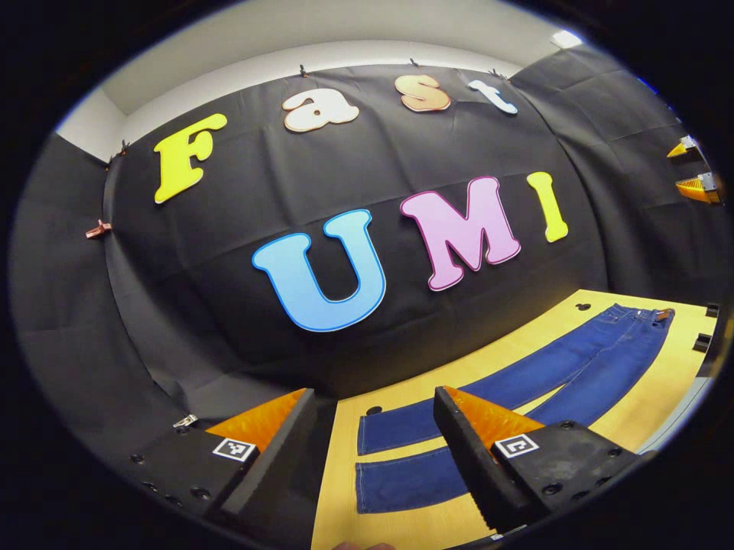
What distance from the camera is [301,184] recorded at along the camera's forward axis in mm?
546

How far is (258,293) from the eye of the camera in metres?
0.553

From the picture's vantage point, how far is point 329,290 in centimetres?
56.5

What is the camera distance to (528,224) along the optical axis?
0.613 meters

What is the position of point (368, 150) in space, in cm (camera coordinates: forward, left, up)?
(56.4, -0.1, 36.8)

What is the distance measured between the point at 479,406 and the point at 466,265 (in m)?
0.556

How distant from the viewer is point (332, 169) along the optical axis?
55.5 centimetres

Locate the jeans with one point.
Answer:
[572,374]

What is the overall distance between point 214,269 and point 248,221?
16.2 cm

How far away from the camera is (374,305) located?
1.876 ft

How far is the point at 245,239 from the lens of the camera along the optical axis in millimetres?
537

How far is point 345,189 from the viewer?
561mm

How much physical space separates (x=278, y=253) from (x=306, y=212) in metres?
0.127

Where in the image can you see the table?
[656, 397]

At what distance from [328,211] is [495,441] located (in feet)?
1.871

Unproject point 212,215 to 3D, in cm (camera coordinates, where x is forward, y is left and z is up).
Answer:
(52.1, 39.7, 17.6)
